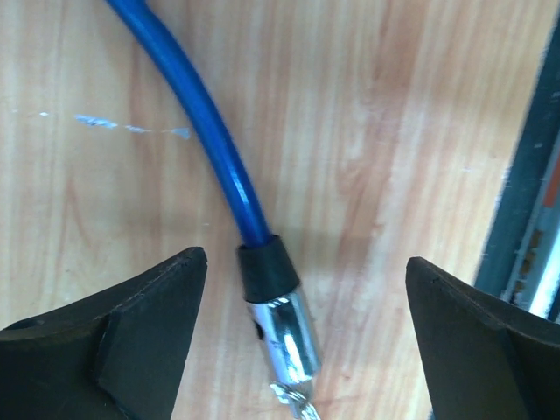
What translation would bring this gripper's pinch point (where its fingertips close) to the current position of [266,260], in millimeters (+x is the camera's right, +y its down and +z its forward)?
(-15, 0, 6)

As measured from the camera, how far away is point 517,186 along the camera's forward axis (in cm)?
19.4

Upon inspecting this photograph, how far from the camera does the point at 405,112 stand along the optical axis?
159 mm

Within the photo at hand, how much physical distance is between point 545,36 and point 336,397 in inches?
7.74

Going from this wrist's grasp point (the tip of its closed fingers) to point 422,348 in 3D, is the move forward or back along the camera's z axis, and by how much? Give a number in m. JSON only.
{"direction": "back", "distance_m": 0.028}

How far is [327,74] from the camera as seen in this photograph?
153 millimetres

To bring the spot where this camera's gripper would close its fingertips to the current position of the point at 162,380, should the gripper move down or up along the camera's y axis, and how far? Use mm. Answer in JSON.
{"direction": "down", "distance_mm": 28}

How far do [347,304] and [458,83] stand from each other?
112mm

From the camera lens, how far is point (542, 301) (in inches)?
7.49

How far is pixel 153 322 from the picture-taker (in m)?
0.10

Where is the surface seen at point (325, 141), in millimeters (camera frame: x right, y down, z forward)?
(19, -29, 160)

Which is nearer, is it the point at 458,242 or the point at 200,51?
the point at 200,51

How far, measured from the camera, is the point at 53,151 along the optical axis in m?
0.15

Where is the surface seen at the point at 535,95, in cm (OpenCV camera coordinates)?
(13.0, -5.8, 18.3)

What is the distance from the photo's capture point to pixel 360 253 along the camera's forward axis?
17.4cm

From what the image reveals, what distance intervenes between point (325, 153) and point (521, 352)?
0.364 ft

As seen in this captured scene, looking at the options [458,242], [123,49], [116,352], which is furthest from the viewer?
[458,242]

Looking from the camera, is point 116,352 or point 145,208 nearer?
point 116,352

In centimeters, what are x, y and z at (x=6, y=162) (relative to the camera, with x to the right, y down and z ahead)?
(-10.6, -1.8, 15.3)

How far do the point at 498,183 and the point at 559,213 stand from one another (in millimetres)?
49

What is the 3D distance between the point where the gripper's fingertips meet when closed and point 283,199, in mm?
30

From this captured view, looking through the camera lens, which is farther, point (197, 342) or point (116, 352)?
point (197, 342)

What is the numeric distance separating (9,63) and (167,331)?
0.12 meters

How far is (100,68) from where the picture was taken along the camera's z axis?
147 millimetres

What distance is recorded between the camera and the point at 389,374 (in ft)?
0.63

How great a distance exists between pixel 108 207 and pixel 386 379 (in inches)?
6.21

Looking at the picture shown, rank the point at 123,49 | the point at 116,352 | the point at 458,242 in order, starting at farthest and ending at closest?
the point at 458,242 > the point at 123,49 > the point at 116,352
